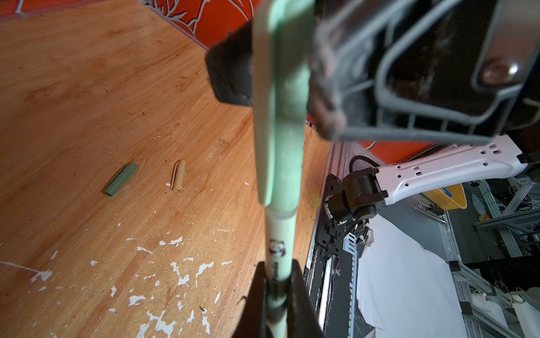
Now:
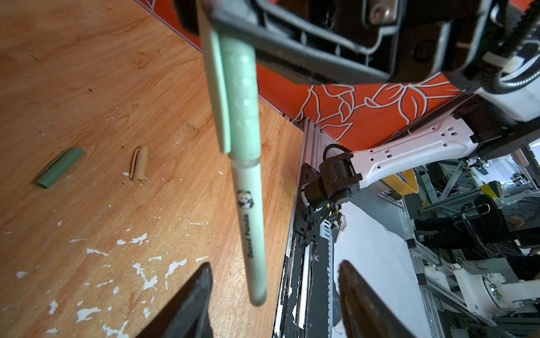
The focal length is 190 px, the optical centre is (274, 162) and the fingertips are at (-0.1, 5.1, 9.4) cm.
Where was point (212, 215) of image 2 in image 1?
[237, 223]
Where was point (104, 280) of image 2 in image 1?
[149, 274]
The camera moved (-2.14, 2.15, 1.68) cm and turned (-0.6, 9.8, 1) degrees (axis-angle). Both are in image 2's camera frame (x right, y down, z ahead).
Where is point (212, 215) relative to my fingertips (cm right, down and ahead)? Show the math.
In image 1: (237, 223)
Lens distortion: small, but non-square pixels can throw off triangulation
Depth ~ 33.2 cm
Right of the camera ~ -10.8 cm
Down from the camera ~ 8.7 cm
Offset = (right, down, depth) - fingertips = (-10.8, 8.7, 33.2) - (-0.1, 5.1, 9.4) = (-10.7, 3.6, 23.8) cm
Would the fingertips close on that exact spot? no
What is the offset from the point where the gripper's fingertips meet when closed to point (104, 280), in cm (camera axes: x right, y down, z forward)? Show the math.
In image 1: (149, 274)
Lens distortion: small, but non-square pixels can throw off triangulation
Depth ~ 22.4 cm
Right of the camera ~ -20.1 cm
Down from the camera ~ 13.1 cm
Offset = (right, down, depth) - fingertips = (-20.1, 13.1, 22.4) - (-0.1, 5.1, 9.4) = (-20.0, 8.0, 13.0) cm
Would the fingertips close on that exact spot? no
